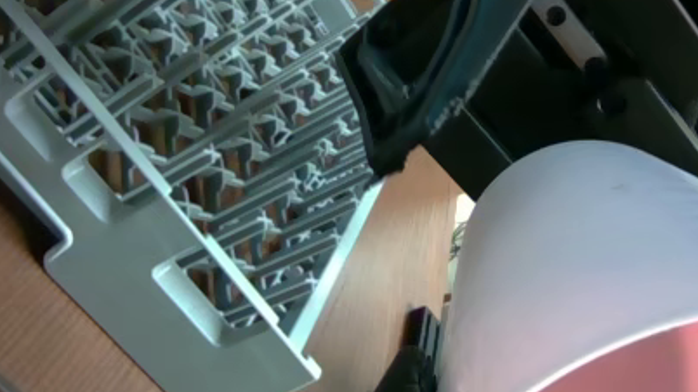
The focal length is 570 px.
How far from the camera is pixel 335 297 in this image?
0.57 m

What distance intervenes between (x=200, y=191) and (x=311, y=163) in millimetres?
137

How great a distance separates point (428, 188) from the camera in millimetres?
861

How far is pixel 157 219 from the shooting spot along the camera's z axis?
0.32 metres

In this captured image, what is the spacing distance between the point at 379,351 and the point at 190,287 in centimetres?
29.9

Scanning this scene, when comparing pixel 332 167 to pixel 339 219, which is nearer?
pixel 339 219

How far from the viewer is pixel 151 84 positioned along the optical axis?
0.41 metres

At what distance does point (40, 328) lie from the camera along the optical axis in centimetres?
33.7

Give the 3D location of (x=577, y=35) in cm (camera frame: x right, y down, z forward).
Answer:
(6.8, -4.8, 15.8)

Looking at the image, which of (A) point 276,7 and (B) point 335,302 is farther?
(A) point 276,7

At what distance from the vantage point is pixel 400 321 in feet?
2.13

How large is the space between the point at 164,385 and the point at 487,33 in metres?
0.34

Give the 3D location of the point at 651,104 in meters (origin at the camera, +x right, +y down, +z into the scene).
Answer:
(0.087, -0.026, 0.151)

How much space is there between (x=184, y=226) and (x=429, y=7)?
0.687ft

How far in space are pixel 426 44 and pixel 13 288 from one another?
288 millimetres

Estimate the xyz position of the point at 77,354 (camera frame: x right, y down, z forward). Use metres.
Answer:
(-0.152, 0.090, 0.348)

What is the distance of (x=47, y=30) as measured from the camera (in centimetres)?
39.2

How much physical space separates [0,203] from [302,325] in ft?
0.65

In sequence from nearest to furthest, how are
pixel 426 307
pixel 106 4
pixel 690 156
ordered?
pixel 690 156
pixel 106 4
pixel 426 307

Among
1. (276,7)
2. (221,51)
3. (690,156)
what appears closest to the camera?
(690,156)

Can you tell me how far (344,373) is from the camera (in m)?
0.54

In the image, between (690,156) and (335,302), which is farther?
(335,302)

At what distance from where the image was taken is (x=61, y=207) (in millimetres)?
325
